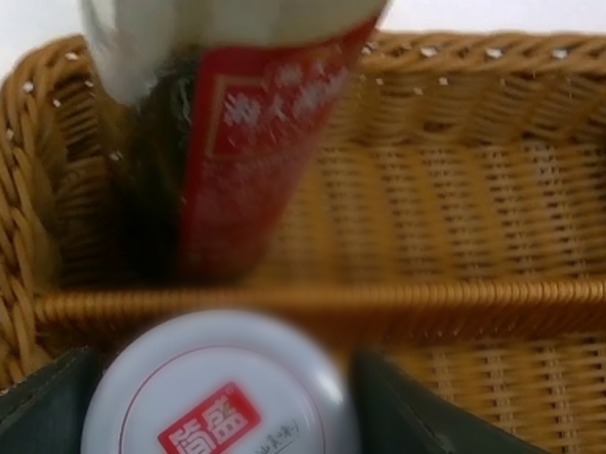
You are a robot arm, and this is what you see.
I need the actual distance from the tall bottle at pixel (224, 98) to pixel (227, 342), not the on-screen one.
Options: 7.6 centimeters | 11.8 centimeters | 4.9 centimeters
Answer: 4.9 centimeters
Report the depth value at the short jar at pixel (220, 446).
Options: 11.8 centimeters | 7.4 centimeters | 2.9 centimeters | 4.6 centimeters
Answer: 11.8 centimeters
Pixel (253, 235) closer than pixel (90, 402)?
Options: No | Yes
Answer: No
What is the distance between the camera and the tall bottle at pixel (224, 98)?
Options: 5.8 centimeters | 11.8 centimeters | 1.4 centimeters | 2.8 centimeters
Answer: 11.8 centimeters
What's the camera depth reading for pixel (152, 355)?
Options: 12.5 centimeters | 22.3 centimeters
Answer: 12.5 centimeters
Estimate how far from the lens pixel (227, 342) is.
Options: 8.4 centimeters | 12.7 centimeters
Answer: 12.7 centimeters
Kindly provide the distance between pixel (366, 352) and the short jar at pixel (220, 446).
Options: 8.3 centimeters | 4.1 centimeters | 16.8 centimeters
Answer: 4.1 centimeters
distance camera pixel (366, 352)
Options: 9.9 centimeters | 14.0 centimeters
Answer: 14.0 centimeters
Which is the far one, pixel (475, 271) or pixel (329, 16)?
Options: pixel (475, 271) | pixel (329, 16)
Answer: pixel (475, 271)
